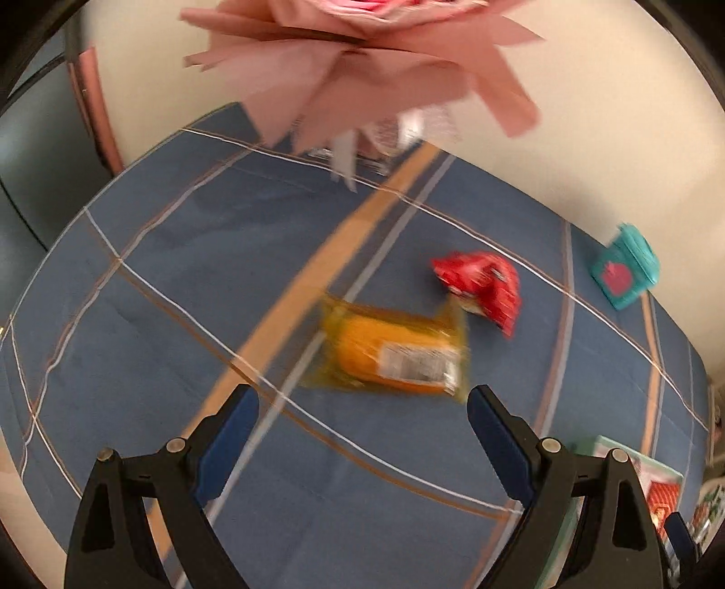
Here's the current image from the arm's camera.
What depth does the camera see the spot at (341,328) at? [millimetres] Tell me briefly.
161 millimeters, roughly.
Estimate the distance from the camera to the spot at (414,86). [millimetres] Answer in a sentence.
That's 132 millimeters.
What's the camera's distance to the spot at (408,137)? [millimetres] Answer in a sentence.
The spot at (408,137) sits about 185 millimeters away.
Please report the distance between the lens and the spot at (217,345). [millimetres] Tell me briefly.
About 185 millimeters from the camera.
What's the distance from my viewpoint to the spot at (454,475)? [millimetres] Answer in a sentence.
It's roughly 162 millimeters from the lens.
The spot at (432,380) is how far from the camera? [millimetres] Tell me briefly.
About 161 millimeters.
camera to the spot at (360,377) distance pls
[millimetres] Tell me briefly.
Close to 166 millimeters.
